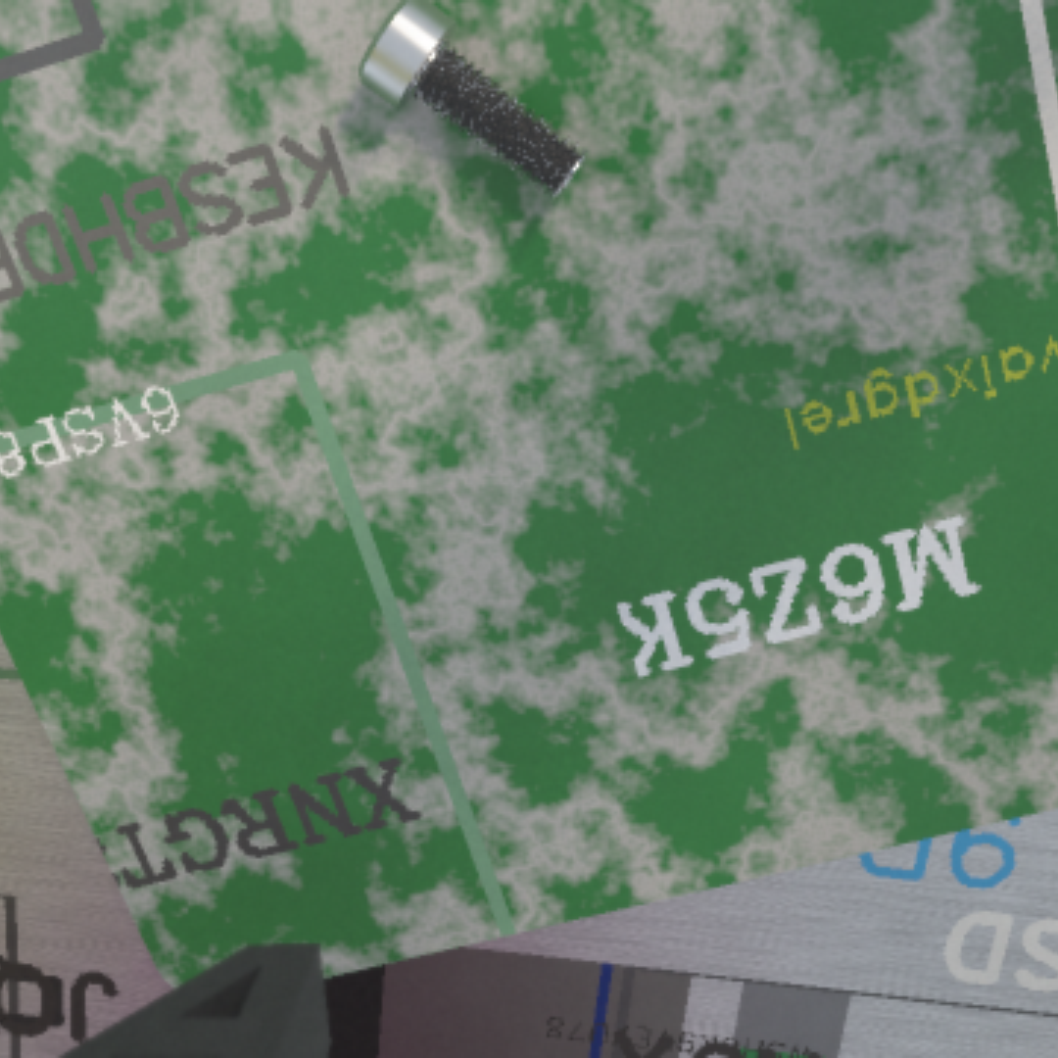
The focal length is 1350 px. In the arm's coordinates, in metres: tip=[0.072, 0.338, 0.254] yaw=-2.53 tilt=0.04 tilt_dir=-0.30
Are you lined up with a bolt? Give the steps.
Bolt: at (459, 92)
Going straight down, the gripper lands at: (694, 379)
Error right in the picture ≈ -0.043 m
Error up in the picture ≈ 0.056 m
Picture right, in the arm's axes = (cos(yaw), sin(yaw)) = (cos(-2.53), sin(-2.53)) = (-0.819, -0.574)
Picture up, in the arm's axes = (-sin(yaw), cos(yaw)) = (0.574, -0.819)
Move = error right * picture right + error up * picture up = -0.043 * (-0.819, -0.574) + 0.056 * (0.574, -0.819) = (0.067, -0.021) m
New position = tip + move = (0.072, 0.338) + (0.067, -0.021) = (0.139, 0.317) m
Distance to move = sqrt(0.067^2 + (-0.021)^2) = 0.070 m
Lined up (within 0.02 m)? 0.070 >= 0.02, so no
